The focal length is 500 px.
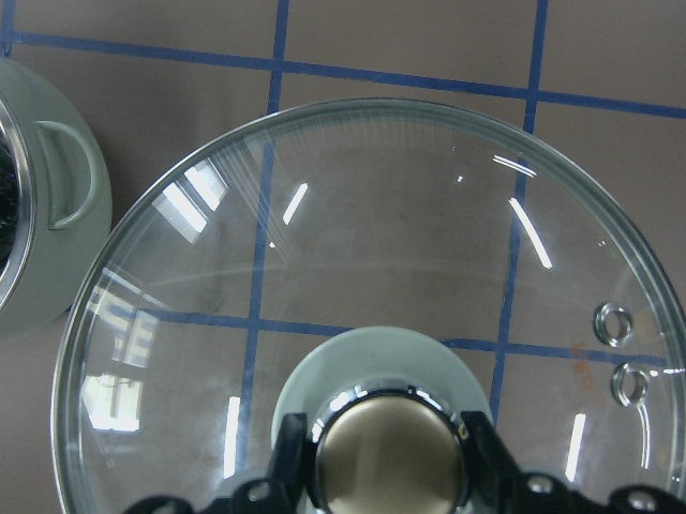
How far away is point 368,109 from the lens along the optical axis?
0.674 ft

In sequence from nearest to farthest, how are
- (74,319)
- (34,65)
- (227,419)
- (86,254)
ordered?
(74,319)
(227,419)
(86,254)
(34,65)

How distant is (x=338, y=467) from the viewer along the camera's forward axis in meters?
0.135

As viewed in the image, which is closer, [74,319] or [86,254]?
[74,319]

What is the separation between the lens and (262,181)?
21.7cm

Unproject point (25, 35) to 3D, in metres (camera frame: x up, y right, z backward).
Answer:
(0.194, -0.289, -0.438)

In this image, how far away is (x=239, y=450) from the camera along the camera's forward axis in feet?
0.783

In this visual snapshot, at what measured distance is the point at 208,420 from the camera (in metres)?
0.235

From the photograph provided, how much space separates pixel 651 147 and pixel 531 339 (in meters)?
0.214

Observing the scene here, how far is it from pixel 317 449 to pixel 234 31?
1.339 feet

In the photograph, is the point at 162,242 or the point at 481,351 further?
the point at 481,351

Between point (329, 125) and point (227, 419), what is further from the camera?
point (227, 419)

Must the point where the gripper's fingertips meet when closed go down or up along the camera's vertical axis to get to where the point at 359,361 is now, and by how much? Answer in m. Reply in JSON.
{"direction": "up", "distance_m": 0.025}

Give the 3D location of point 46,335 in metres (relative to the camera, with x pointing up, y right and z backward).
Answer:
(-0.076, -0.281, -0.458)

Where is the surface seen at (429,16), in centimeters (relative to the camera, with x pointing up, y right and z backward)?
(21.5, 7.2, -44.8)

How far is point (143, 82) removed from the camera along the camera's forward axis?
17.47 inches

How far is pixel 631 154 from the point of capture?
0.463 metres

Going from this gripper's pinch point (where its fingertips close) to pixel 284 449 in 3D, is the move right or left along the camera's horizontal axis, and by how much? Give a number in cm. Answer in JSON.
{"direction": "left", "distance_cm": 2.8}

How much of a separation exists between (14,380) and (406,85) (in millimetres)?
456

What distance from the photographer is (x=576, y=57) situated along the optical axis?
1.492 ft

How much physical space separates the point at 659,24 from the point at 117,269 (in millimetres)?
508

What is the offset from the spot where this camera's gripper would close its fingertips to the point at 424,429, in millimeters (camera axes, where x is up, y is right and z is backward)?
(12, 10, 25)

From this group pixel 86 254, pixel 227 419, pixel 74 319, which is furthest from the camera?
pixel 86 254

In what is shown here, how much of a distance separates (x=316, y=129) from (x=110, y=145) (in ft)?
1.034

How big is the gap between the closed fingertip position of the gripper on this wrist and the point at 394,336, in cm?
3.3

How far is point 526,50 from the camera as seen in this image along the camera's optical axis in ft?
1.487

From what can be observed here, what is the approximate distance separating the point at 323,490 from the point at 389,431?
2.4 cm
